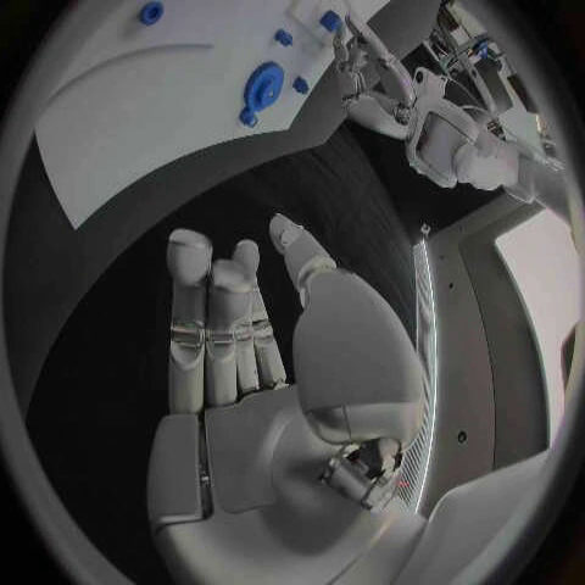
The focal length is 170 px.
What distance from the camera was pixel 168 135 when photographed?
0.114 meters

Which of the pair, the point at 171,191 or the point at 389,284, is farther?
the point at 389,284

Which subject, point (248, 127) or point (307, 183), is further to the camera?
point (307, 183)

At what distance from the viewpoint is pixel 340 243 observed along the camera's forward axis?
3.561 ft

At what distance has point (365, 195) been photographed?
1546 millimetres

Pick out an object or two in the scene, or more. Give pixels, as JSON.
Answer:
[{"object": "board", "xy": [135, 122]}]

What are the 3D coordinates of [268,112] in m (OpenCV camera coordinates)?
(-0.032, -0.237, 0.209)

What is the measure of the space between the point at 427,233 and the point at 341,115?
2.914 meters

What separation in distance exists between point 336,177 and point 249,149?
125.7cm

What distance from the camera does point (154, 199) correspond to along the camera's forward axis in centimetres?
16.5

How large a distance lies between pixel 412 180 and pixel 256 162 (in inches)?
115.22

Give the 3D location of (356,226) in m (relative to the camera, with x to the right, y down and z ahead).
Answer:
(0.570, -0.441, 1.269)

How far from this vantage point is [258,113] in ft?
0.645

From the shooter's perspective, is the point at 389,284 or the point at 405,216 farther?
the point at 405,216

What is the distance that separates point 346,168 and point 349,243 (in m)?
0.790

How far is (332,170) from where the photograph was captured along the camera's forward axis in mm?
1253

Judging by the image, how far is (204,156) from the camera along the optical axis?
0.627 feet

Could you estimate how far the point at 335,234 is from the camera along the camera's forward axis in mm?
1068
